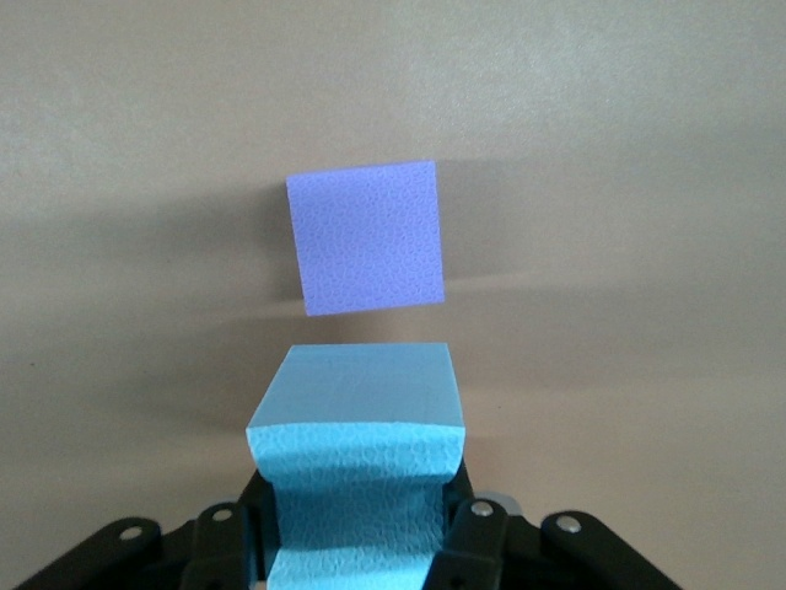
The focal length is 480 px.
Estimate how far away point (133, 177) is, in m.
0.236
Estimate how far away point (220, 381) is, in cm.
27.2
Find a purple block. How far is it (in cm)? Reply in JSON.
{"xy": [366, 237], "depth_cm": 18.8}
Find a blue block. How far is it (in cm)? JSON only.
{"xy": [359, 461], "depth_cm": 12.4}
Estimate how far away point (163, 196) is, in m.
0.239
